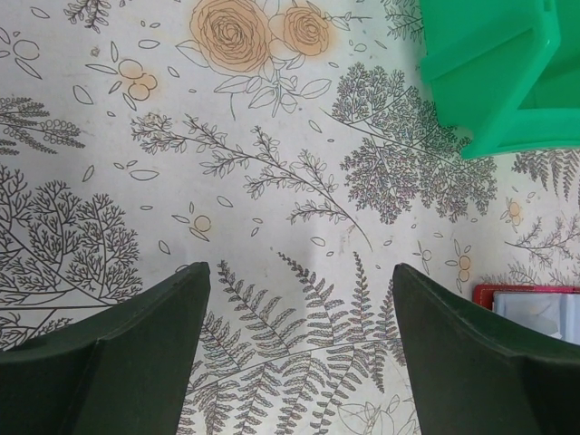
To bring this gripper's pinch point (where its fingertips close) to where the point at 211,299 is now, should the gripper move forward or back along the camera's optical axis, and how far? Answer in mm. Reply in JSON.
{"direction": "forward", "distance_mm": 27}

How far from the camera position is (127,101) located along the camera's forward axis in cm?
16.7

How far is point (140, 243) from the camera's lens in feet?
0.54

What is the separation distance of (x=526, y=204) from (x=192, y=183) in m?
0.23

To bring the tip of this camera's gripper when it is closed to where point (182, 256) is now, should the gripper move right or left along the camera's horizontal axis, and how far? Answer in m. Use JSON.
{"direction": "left", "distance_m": 0.051}

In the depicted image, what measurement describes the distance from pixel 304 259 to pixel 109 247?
88 millimetres

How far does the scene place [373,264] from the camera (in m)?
0.21

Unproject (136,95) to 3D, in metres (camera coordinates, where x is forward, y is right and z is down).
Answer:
(0.169, -0.065, -0.052)

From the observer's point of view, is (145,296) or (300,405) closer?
(145,296)

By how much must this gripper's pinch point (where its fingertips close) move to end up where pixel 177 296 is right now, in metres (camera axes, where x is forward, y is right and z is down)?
(-0.036, -0.037, 0.002)

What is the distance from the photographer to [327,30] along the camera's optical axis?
8.25 inches

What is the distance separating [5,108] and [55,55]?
0.092ft

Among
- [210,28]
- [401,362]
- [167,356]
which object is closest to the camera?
[167,356]

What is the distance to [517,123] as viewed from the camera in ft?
0.69

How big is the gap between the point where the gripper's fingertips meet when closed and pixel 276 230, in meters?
0.04

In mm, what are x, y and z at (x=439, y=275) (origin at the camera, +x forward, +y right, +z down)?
(230, 90, 35)

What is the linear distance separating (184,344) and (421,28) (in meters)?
0.23

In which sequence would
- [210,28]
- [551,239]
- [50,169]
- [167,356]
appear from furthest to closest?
1. [551,239]
2. [210,28]
3. [50,169]
4. [167,356]

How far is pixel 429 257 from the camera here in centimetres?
22.7

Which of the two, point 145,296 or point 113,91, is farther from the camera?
point 113,91

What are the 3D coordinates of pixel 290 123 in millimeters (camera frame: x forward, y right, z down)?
(197, 0, -47)

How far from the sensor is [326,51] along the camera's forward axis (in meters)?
0.21

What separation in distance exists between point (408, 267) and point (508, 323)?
0.163 ft

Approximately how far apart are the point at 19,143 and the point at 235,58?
0.10 m

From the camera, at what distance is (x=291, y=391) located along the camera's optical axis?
0.19 m

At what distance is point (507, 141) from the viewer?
8.42 inches

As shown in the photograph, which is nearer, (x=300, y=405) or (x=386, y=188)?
(x=300, y=405)
